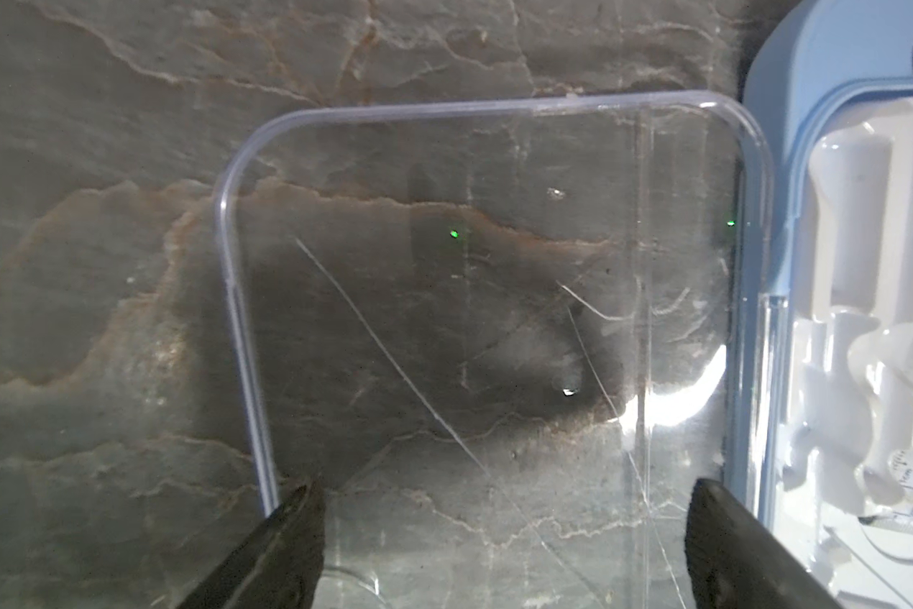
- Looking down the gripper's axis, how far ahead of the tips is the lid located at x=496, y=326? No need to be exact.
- 2 cm
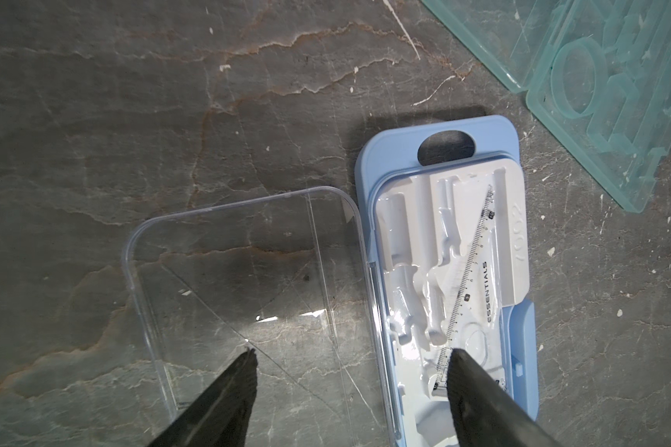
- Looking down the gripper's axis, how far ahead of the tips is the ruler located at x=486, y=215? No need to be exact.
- 7 cm
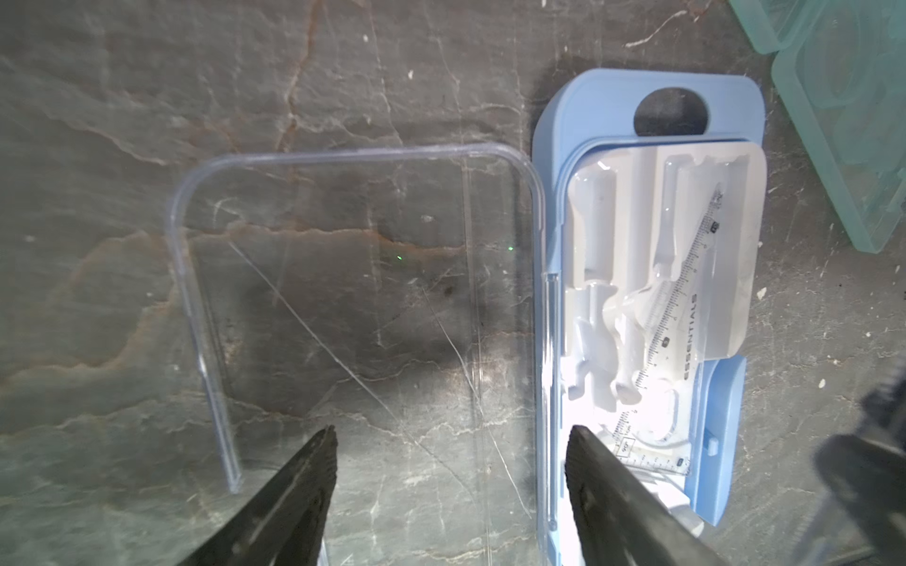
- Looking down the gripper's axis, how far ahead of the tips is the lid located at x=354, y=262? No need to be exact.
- 3 cm
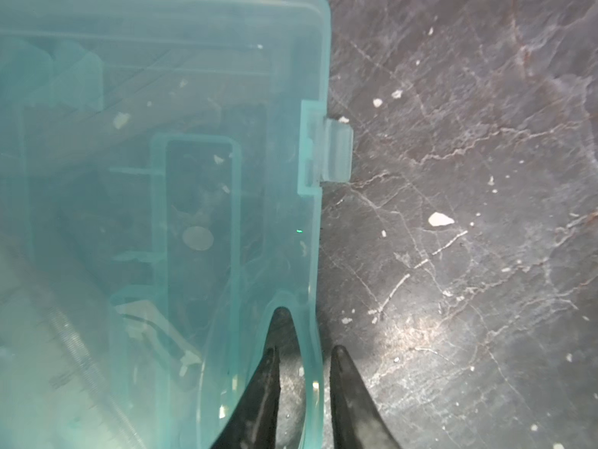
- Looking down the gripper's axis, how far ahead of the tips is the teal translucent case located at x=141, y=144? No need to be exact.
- 3 cm
